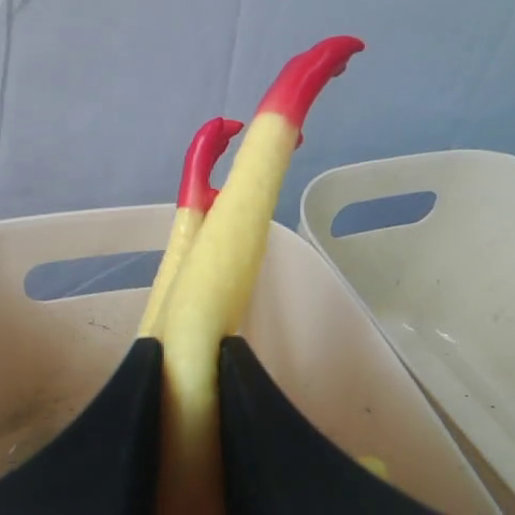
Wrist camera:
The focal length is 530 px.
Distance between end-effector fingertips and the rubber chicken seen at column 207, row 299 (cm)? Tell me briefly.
approx 2.0 centimetres

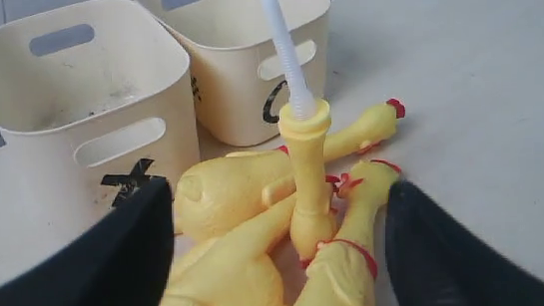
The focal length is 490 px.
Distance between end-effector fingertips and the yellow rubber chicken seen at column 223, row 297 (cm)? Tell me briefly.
approx 25.8 centimetres

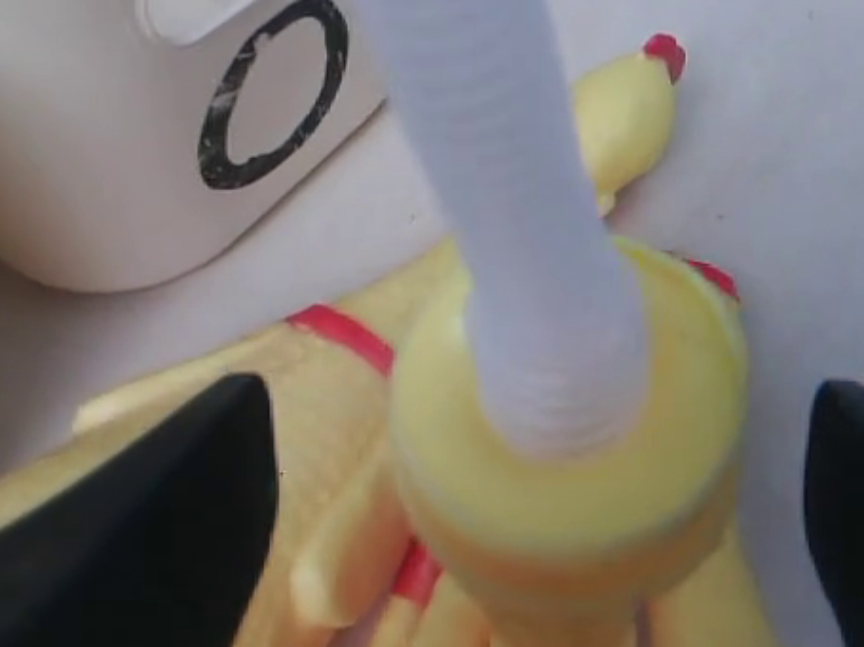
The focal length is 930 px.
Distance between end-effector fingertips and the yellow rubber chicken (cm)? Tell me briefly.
approx 10.0 centimetres

